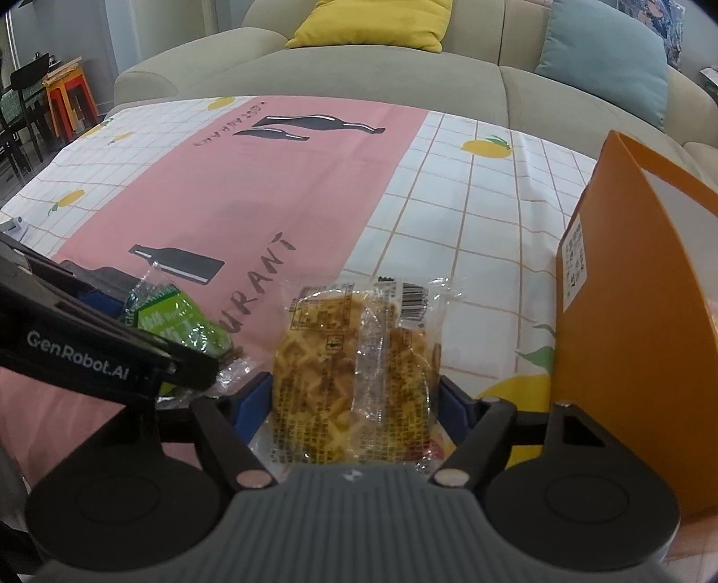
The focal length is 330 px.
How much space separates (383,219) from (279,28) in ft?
4.02

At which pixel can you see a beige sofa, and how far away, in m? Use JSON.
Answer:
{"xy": [359, 62], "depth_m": 0.596}

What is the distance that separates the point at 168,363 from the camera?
0.10 meters

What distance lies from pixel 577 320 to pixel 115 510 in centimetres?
20.7

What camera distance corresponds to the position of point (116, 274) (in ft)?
0.72

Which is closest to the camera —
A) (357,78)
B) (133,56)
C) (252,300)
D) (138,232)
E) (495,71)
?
(252,300)

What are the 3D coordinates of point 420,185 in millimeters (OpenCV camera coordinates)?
(60, -106, 288)

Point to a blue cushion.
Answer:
[601, 58]

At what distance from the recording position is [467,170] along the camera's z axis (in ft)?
1.02

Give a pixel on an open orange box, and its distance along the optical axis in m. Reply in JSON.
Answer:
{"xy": [628, 313], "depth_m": 0.104}

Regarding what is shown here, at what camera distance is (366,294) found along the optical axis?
0.14 meters

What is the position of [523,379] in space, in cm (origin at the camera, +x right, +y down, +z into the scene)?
(9.5, 4.3, 16.9)

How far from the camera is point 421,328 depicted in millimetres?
135

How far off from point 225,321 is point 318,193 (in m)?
0.14

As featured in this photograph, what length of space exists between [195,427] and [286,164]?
11.57 inches

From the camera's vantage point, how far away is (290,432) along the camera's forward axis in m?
0.12

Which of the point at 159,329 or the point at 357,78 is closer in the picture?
the point at 159,329

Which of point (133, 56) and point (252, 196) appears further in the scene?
point (133, 56)

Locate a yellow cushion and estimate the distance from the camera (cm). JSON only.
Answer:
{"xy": [372, 22], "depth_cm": 68.9}

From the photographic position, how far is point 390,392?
0.12m

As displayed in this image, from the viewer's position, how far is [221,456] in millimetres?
62

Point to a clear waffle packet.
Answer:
[354,376]
